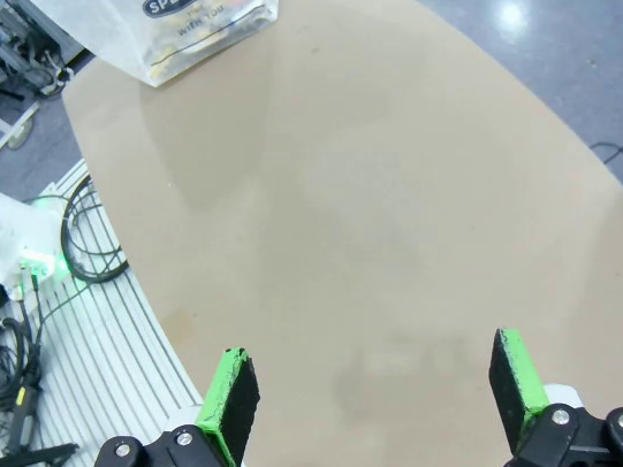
Q1. Estimate the distance between the camera and the spot at pixel (77, 414). (Unit: mm) No need to be exact.
A1. Looks like 770 mm.

Q2. camera to the spot at pixel (20, 442) distance pls
(Unit: mm) No need to be exact.
A2. It's roughly 748 mm from the lens.

Q3. How far would I have to move to get from the spot at pixel (75, 420) to the spot at pixel (13, 338) in a straight line, in mm? No need to be exact.
A3. Best guess: 317 mm.

Q4. How far away does the spot at pixel (75, 420) sit from the point where this was shot, in mm? No need to be exact.
A4. The spot at pixel (75, 420) sits about 767 mm away.

Q5. how far away is the spot at pixel (50, 358) from the camera in this shot
(Unit: mm) No need to be exact.
A5. Roughly 839 mm.

Q6. Would the spot at pixel (51, 346) be more than 350 mm from the camera in this shot? Write 1 for yes and 0 for no.
A6. 1

Q7. Checking: how far is the spot at pixel (13, 338) from my camera right now, in mm? No need to be exact.
A7. 884 mm or so.

Q8. depth of the spot at pixel (75, 384)
(Unit: mm) No need to be exact.
A8. That's 793 mm.

